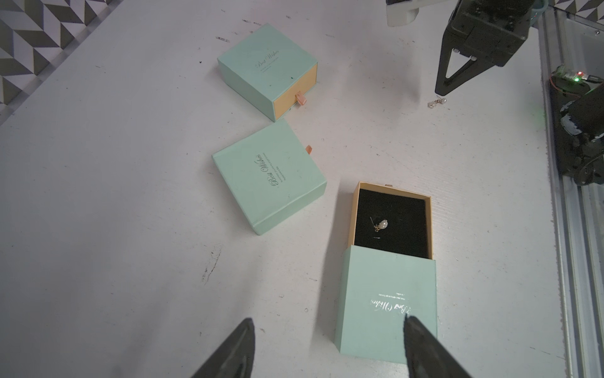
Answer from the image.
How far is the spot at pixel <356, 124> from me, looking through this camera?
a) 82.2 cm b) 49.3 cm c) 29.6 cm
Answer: c) 29.6 cm
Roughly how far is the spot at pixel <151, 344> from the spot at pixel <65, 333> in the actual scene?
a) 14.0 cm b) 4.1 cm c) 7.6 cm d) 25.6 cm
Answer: c) 7.6 cm
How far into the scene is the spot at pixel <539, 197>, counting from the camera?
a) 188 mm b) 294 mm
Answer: b) 294 mm
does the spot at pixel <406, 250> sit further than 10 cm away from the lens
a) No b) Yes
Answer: b) Yes
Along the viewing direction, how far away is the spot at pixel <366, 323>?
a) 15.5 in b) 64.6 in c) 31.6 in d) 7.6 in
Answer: d) 7.6 in
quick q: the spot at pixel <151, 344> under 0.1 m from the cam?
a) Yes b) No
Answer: b) No
